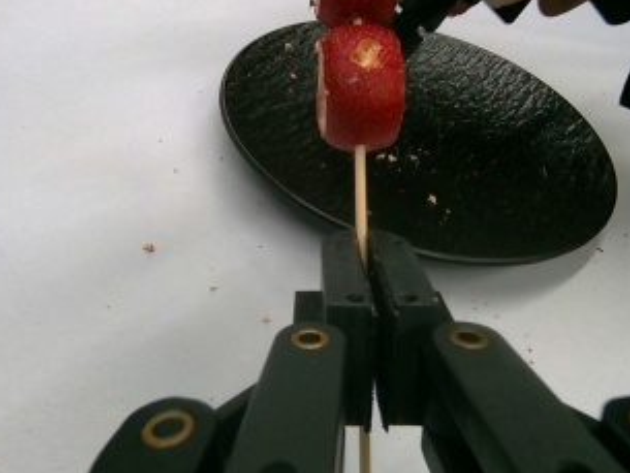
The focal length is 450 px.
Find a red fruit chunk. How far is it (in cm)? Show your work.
Pixel: (360, 71)
Edge pixels: (360, 25), (360, 143)
Size in pixels = 143 - 25 = 118 px
Physical size: about 2.3 cm
Distance from the camera = focal length * physical size / size in pixels = 450 * 2.3 / 118 = 8.8 cm
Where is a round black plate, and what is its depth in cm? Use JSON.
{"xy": [492, 180], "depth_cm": 22.7}
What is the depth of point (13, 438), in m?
0.13
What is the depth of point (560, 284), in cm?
20.2
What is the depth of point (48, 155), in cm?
20.4
